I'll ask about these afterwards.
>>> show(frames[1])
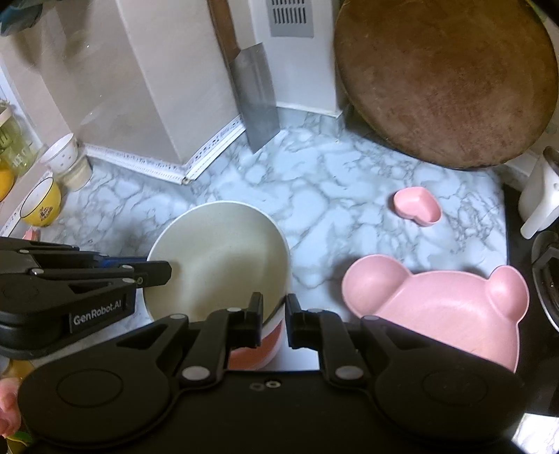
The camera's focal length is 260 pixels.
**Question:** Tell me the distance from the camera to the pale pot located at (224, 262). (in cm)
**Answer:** approximately 20.8 centimeters

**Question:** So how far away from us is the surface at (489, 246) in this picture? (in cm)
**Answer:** approximately 30.3 centimeters

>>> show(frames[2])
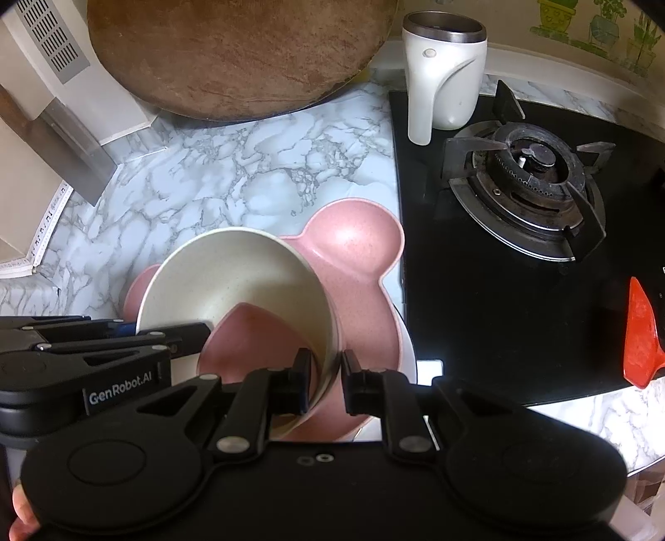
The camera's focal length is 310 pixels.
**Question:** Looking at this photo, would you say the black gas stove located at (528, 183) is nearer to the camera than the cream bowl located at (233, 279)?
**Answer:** nope

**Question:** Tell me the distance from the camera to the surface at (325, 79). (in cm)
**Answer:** approximately 34.6 centimeters

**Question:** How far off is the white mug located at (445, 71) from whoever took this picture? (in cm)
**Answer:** approximately 22.6 centimeters

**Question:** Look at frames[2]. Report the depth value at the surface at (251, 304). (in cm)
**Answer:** approximately 17.5 centimeters

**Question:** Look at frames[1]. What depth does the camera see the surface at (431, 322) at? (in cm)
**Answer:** approximately 23.6 centimeters

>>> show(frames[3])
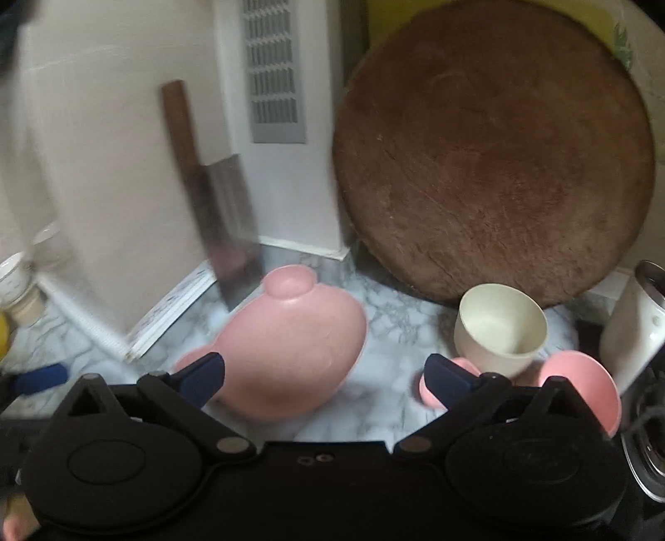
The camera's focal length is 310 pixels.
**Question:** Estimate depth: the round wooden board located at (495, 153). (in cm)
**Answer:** approximately 25.0 centimeters

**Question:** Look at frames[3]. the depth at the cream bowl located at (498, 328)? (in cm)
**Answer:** approximately 35.8 centimeters

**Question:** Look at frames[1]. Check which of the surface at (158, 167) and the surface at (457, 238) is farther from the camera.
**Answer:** the surface at (158, 167)

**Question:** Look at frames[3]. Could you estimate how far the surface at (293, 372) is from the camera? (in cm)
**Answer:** approximately 33.3 centimeters

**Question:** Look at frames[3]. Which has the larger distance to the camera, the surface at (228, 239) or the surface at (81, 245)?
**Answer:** the surface at (228, 239)

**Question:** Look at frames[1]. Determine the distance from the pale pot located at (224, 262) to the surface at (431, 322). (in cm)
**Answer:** approximately 22.6 centimeters

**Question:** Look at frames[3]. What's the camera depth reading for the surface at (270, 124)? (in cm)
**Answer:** approximately 33.9 centimeters

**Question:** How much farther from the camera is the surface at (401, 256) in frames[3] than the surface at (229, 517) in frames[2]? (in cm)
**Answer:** 33.1 centimeters

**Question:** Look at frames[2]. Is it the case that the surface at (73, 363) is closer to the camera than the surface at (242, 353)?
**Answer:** yep

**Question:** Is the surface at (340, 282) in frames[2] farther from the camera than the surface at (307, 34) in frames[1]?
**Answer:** nope

